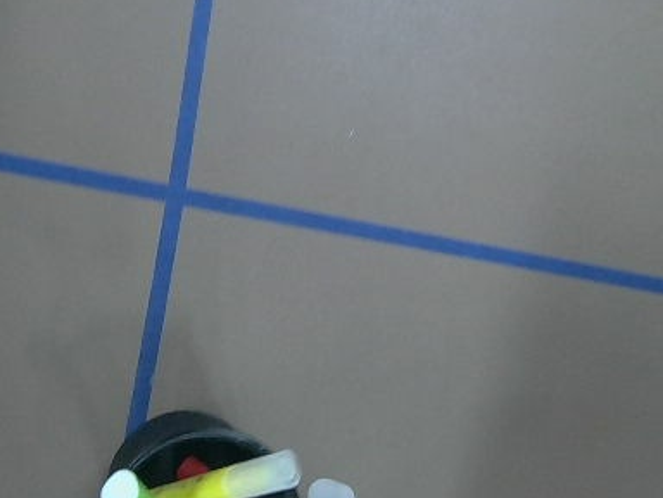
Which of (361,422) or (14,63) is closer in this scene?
(14,63)

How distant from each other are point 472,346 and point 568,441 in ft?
0.288

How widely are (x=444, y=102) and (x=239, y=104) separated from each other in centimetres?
12.6

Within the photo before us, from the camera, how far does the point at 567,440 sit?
0.500 metres

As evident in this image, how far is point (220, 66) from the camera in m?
0.459

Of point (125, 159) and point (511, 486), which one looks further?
point (511, 486)

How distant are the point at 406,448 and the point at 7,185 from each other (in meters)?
0.272

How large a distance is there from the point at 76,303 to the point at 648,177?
0.365 m

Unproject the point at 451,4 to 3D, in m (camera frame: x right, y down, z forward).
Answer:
(0.073, -0.149, 0.502)

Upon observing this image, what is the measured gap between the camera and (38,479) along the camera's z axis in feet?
1.357

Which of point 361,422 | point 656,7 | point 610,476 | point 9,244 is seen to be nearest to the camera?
point 9,244

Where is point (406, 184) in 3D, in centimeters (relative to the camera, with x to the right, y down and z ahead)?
(4.5, -3.9, 48.4)

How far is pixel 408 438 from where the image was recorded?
47.2cm

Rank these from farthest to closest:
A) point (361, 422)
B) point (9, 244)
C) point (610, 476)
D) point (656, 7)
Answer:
point (656, 7)
point (610, 476)
point (361, 422)
point (9, 244)

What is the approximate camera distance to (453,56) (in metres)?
0.499

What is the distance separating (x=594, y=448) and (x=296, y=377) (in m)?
0.198

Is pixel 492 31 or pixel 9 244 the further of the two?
pixel 492 31

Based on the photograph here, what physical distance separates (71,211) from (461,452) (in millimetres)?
268

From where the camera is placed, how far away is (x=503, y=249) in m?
0.498

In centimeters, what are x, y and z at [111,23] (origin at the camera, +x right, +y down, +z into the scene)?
(-12.3, -12.6, 44.4)

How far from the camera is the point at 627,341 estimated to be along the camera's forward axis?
51.7 cm

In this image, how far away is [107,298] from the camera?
43.1 cm

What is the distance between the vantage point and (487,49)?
506mm
